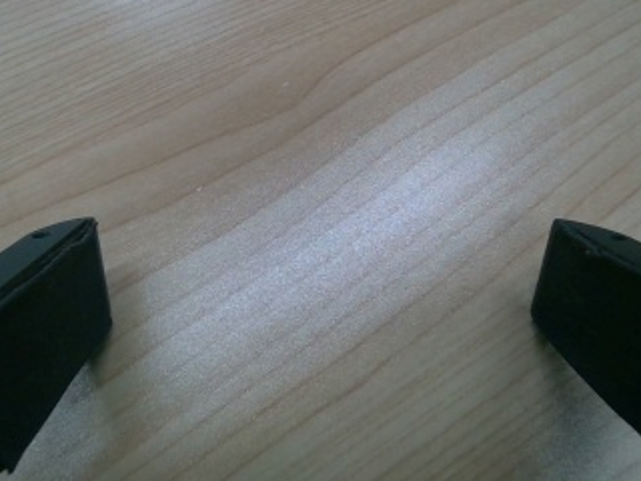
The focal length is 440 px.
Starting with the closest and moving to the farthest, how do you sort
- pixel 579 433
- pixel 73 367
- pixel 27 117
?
pixel 73 367 → pixel 579 433 → pixel 27 117

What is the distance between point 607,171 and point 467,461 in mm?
82

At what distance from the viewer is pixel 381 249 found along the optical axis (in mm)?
104

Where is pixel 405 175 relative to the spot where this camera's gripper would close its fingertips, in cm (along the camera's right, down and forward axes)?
(1.9, -1.9, 0.1)

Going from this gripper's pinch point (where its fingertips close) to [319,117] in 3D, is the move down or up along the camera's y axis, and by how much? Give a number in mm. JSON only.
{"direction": "up", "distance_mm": 35}

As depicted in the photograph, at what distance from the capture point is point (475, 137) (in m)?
0.12

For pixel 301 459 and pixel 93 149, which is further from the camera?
pixel 93 149

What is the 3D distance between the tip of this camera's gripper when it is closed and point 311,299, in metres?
0.02

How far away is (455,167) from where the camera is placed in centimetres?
11.5

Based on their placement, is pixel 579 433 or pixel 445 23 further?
pixel 445 23

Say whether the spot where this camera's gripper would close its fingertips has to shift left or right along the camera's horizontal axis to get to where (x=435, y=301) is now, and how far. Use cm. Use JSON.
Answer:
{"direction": "right", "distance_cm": 2.3}

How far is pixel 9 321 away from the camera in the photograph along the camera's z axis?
0.06 m

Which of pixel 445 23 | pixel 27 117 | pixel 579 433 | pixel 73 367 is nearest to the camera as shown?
pixel 73 367

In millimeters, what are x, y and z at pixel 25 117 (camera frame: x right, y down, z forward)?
(-80, -33, 112)

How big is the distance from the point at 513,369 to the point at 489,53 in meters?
0.09

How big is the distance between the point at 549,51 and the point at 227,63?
0.10 m

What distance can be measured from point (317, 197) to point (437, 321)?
41 millimetres

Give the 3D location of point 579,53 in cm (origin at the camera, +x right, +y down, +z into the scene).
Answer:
(7.7, -5.6, 13.3)

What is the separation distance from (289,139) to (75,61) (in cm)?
6.7

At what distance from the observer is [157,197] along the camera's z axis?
106 millimetres

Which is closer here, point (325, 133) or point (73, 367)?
point (73, 367)

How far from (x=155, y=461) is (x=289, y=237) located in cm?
5.5

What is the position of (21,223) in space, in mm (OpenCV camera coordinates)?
(-73, -4, 100)

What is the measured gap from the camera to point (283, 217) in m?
0.11

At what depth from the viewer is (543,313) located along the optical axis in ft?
0.31

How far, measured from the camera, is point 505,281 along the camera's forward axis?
10.4 centimetres

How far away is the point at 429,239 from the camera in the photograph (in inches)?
4.18
